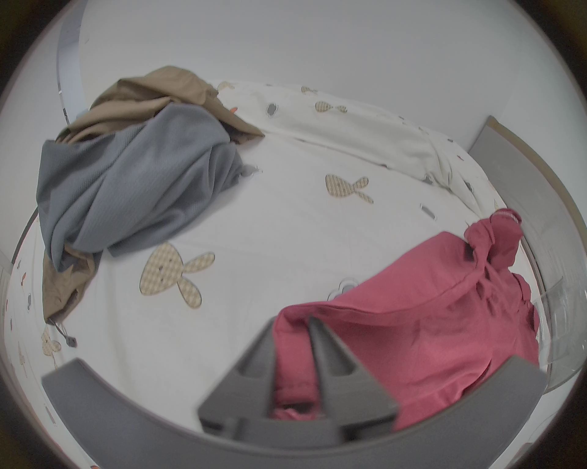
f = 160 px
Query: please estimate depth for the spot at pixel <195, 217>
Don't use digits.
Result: seven inches
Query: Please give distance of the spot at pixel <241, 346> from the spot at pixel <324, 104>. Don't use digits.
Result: twenty inches
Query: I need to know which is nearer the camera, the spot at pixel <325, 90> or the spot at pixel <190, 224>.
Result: the spot at pixel <190, 224>
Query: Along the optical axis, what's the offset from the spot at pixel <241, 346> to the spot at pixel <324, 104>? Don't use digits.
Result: nine inches
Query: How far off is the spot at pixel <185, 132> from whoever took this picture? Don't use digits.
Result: five inches
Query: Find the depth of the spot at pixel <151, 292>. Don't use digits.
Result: five inches
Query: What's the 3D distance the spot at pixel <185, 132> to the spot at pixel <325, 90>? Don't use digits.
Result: thirty-one inches
